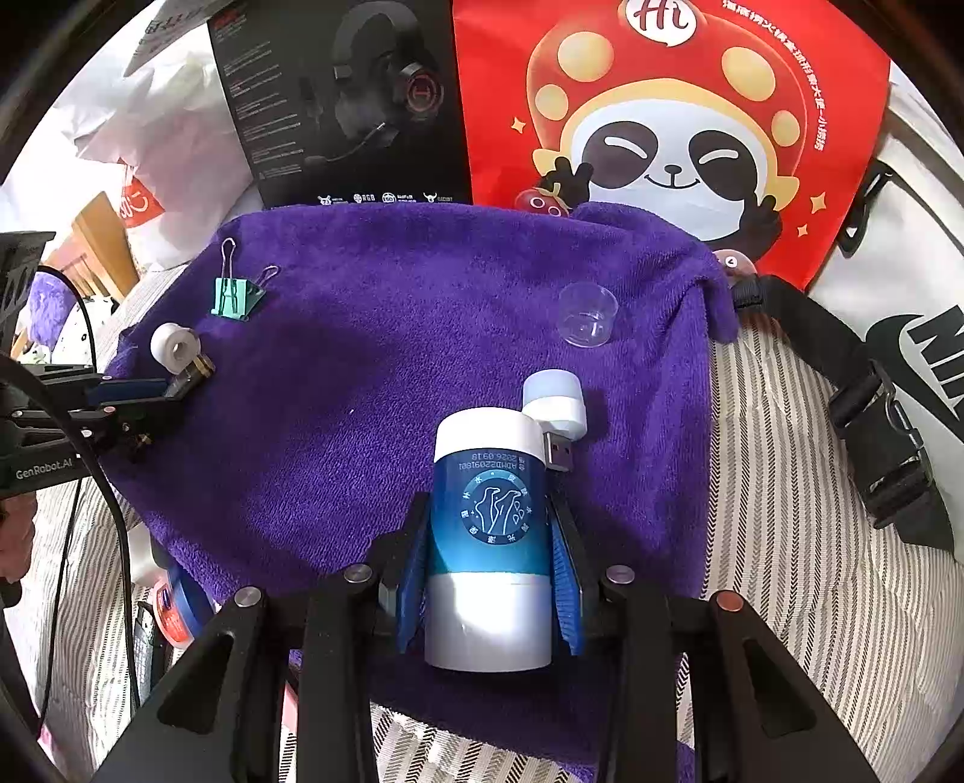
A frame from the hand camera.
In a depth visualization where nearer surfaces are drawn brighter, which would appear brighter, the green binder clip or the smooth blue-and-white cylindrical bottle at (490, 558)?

The smooth blue-and-white cylindrical bottle.

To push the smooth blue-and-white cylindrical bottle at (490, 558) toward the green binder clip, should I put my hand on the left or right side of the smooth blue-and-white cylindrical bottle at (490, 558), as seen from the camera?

Right.

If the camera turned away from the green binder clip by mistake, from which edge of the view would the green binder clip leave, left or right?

Left.

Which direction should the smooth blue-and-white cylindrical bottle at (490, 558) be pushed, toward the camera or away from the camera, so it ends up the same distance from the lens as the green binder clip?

Away from the camera.

